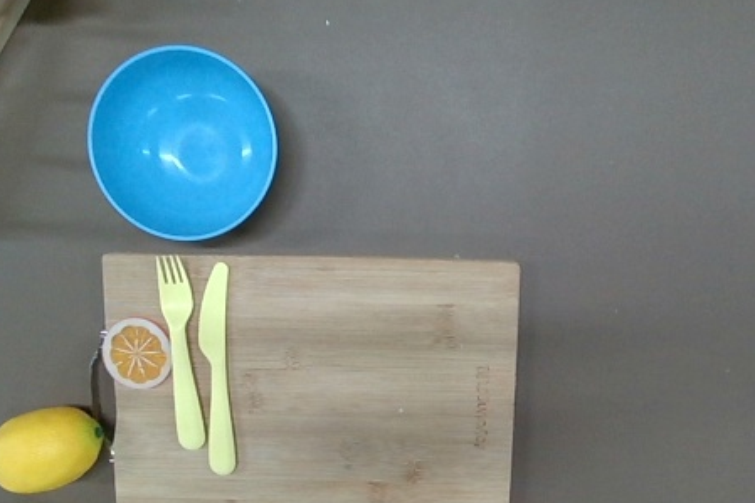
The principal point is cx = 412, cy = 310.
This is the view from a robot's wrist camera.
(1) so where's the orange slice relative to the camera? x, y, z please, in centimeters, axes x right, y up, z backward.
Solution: (-22.1, -3.1, -51.9)
